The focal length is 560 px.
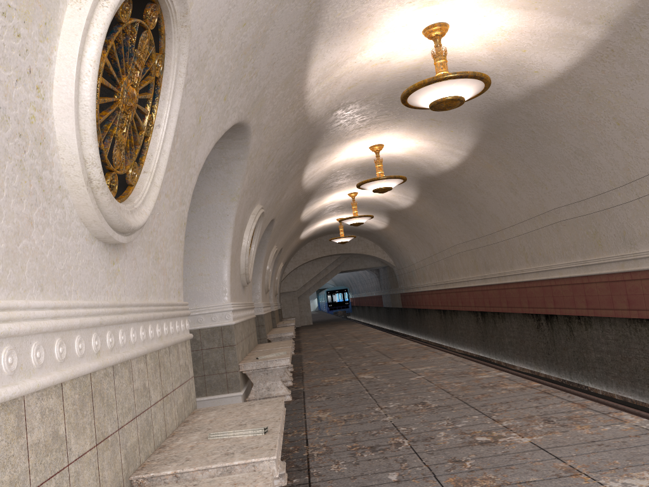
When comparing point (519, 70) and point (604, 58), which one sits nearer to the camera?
point (604, 58)

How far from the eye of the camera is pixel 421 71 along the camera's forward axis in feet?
25.1

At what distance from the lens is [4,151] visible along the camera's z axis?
60.3 inches

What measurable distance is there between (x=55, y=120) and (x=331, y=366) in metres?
8.12

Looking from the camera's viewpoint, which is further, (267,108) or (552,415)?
(267,108)

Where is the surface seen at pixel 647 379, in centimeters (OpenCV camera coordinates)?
(470, 198, 817)

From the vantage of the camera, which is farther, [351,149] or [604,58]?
[351,149]

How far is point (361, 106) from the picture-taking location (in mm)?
8477

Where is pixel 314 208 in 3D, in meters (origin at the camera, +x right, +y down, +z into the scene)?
(-0.30, -0.99, 16.17)

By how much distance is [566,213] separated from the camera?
31.0ft

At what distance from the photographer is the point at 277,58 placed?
15.9ft

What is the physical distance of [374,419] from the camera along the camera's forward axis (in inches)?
200

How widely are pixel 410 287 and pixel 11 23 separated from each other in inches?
894

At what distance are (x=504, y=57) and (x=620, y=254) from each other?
3.46 m

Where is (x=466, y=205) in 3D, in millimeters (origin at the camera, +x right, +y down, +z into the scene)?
(3362, -891, 13279)

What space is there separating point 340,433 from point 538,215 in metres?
7.21

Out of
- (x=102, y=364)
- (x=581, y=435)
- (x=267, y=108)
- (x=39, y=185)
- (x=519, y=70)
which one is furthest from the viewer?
(x=519, y=70)

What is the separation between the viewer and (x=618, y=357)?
29.1 feet

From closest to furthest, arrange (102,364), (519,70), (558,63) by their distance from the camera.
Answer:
(102,364)
(558,63)
(519,70)

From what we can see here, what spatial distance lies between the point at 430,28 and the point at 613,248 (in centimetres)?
454

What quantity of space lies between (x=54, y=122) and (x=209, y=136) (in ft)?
7.88

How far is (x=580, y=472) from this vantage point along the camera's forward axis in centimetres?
311

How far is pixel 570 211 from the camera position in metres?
9.32
